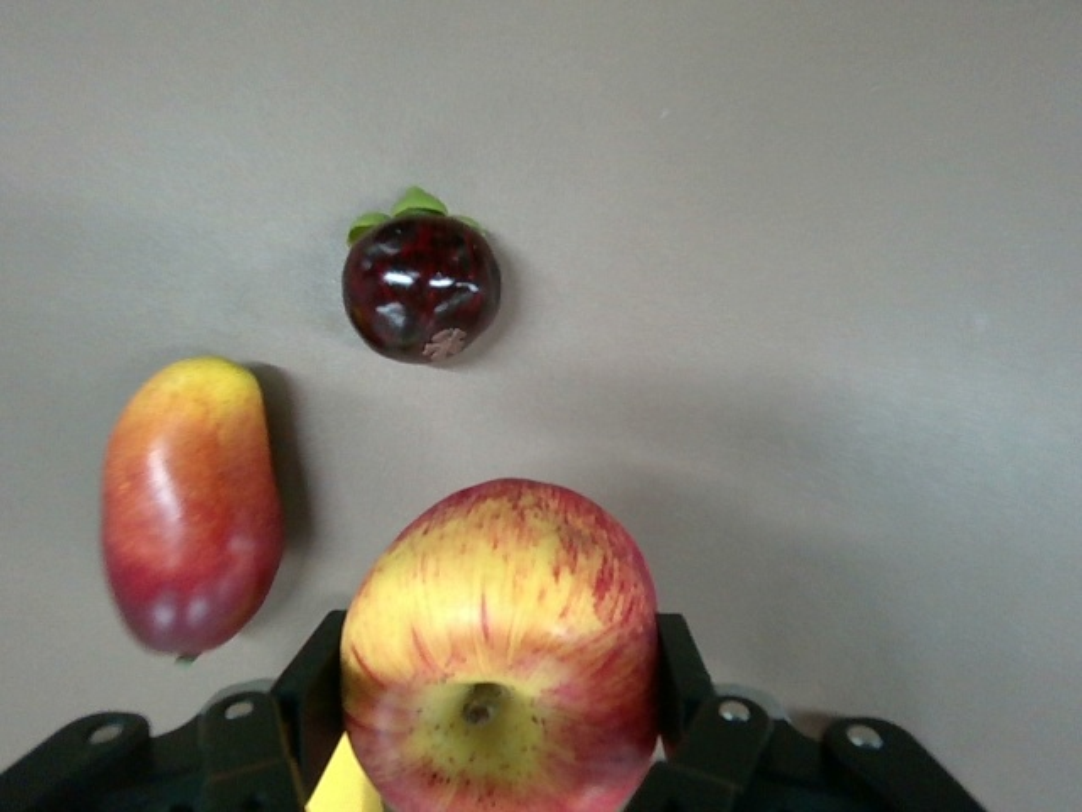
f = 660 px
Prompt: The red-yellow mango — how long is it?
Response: 11.2 cm

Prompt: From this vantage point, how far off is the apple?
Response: 11.9 cm

